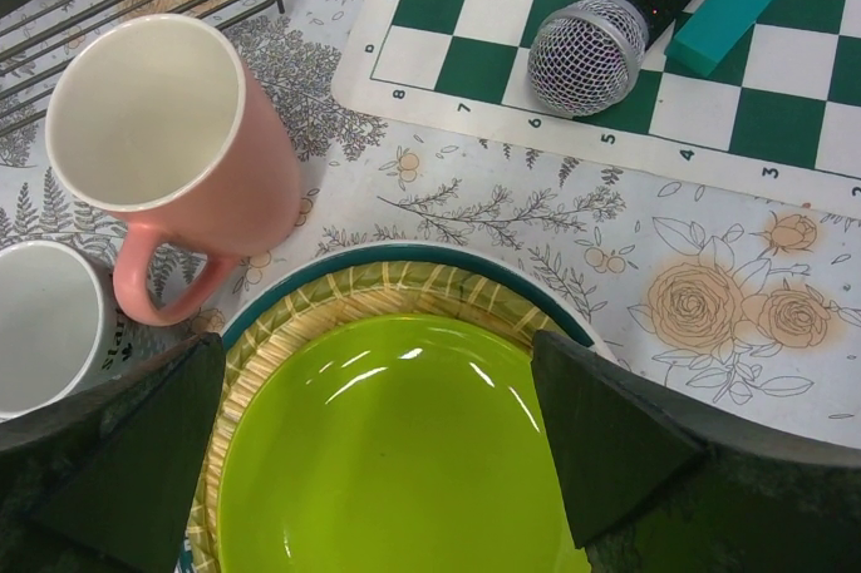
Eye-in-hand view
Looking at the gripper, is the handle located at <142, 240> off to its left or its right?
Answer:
left
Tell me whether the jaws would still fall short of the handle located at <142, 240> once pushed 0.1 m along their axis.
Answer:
No
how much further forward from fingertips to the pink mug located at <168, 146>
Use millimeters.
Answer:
131
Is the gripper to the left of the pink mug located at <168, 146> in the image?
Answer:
No
